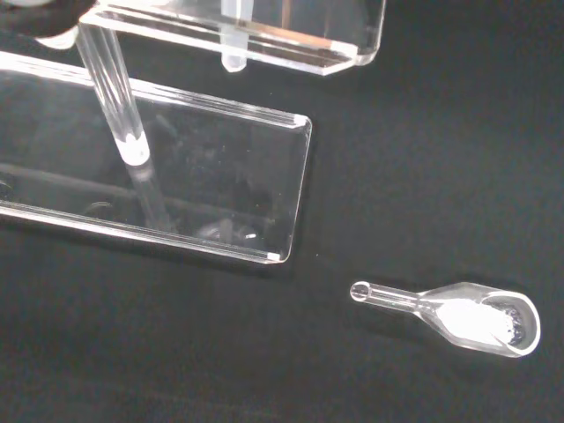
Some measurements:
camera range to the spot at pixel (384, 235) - 32.6 cm
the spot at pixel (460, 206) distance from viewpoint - 33.9 cm
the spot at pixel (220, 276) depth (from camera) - 30.7 cm
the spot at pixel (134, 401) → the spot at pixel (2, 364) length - 7.0 cm
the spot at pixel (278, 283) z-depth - 30.9 cm
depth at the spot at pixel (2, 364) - 27.9 cm
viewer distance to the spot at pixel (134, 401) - 28.0 cm
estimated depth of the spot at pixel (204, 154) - 32.9 cm
